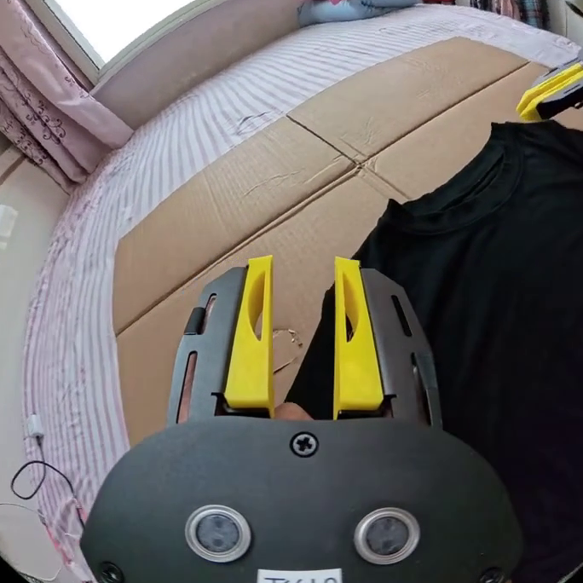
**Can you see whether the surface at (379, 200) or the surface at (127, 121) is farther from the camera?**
The surface at (127, 121) is further away.

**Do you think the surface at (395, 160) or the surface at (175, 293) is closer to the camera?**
The surface at (395, 160) is closest.

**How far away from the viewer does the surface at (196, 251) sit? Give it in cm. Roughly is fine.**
That's 44 cm.

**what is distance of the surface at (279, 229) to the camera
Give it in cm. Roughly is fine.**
I'd estimate 39 cm.

